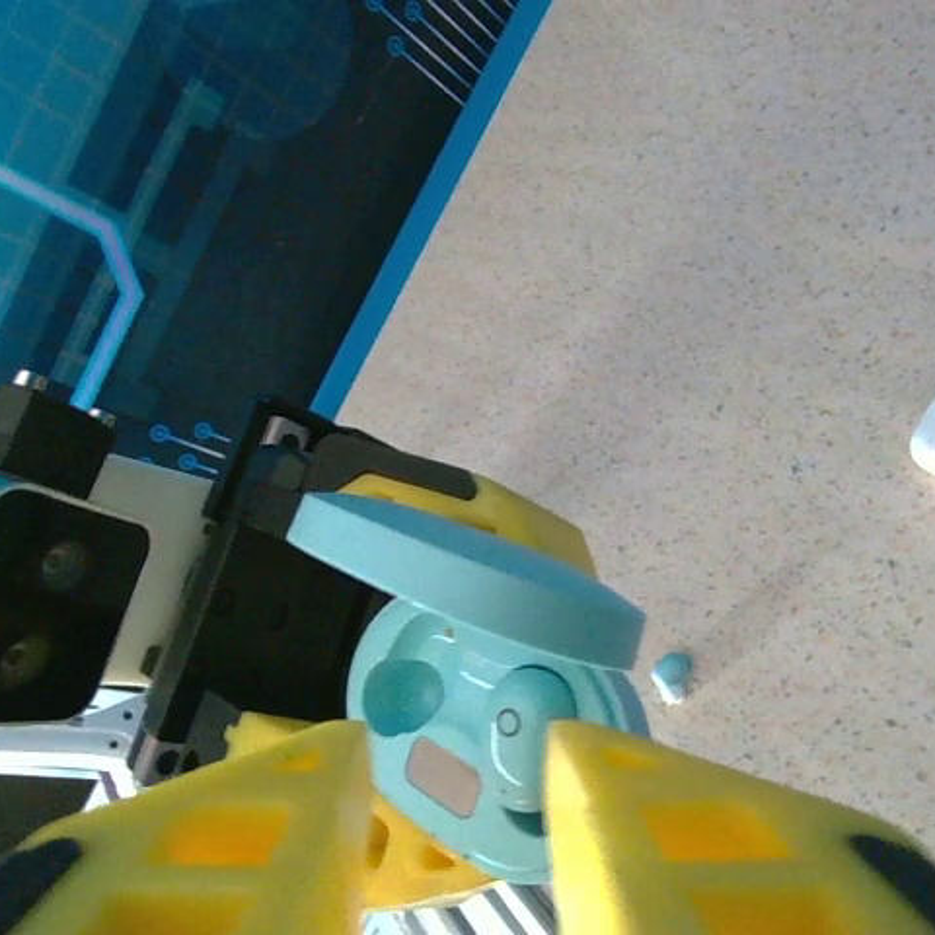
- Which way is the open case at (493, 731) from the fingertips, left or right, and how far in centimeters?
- right 0.6 centimetres
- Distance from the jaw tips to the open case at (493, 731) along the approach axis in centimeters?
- 2.3 centimetres
